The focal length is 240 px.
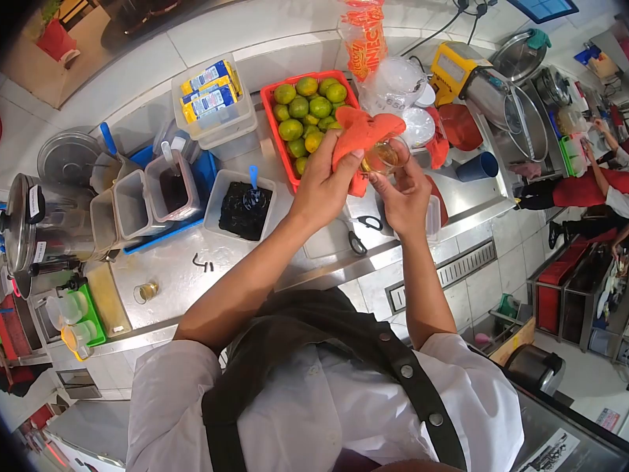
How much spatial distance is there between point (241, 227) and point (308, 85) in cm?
40.2

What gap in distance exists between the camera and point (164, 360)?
0.23 m

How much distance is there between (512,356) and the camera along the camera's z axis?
1030mm

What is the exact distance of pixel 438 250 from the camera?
148.0 cm

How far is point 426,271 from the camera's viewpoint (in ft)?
1.16

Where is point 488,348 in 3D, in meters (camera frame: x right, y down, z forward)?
(1.127, 0.746, 1.158)

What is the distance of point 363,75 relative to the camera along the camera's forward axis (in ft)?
1.63

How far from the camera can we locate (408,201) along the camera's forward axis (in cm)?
31.8

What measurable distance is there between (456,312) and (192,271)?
1.74 meters

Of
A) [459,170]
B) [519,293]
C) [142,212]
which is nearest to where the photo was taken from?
[142,212]

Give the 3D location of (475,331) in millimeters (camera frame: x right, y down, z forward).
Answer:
(1264, 764, 1506)

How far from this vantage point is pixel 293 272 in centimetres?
63.3

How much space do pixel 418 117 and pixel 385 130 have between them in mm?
347

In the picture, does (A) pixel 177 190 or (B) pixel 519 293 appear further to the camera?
(B) pixel 519 293

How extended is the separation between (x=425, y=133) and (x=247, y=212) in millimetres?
485

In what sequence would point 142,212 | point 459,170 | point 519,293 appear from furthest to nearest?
point 519,293 → point 459,170 → point 142,212

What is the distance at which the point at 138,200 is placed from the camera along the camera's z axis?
1.796 ft

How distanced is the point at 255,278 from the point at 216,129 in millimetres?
314

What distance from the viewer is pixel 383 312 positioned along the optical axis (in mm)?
1454

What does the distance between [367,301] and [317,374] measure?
1323 mm

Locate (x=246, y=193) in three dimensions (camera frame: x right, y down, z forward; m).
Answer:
(-0.163, -0.101, 0.557)
